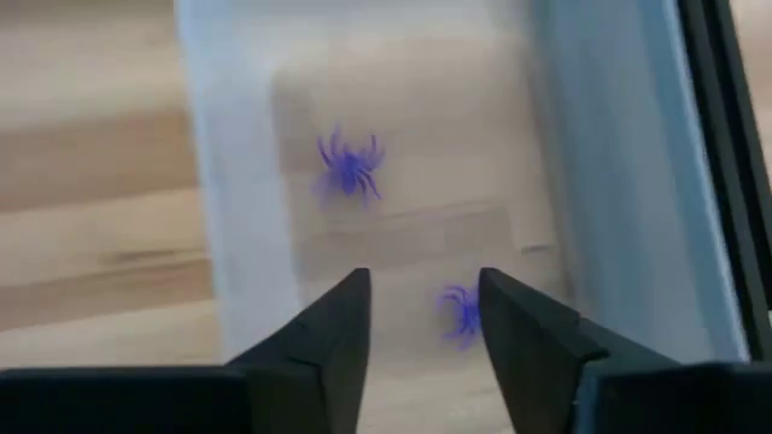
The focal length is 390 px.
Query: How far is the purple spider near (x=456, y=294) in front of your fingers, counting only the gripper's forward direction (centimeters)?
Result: 3.9 cm
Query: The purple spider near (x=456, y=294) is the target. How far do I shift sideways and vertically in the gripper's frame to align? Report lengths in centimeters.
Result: Right by 1.4 cm, down by 2.8 cm
